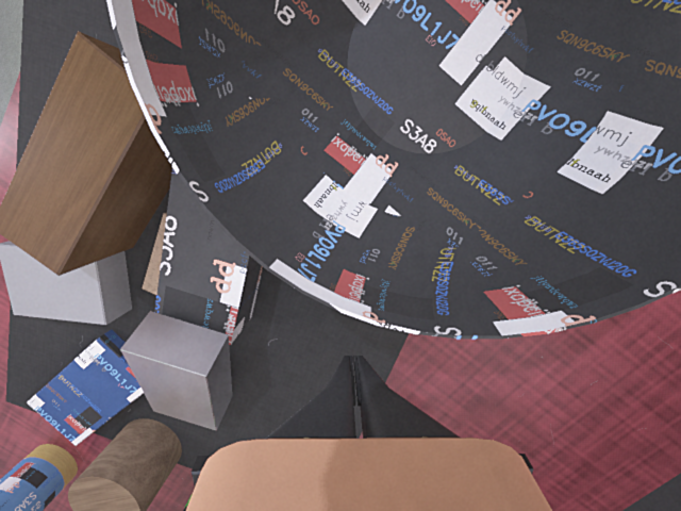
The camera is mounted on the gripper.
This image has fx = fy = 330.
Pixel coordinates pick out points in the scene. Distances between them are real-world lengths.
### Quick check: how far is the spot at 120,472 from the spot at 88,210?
8 inches

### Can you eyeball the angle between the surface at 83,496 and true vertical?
90 deg

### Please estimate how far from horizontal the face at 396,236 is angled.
53 deg

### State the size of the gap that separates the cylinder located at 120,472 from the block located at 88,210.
6 inches

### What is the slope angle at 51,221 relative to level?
0 deg

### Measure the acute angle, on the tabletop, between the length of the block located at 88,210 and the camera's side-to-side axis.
51 deg

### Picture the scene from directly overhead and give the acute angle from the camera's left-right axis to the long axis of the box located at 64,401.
39 deg

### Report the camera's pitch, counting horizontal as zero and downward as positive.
73 deg

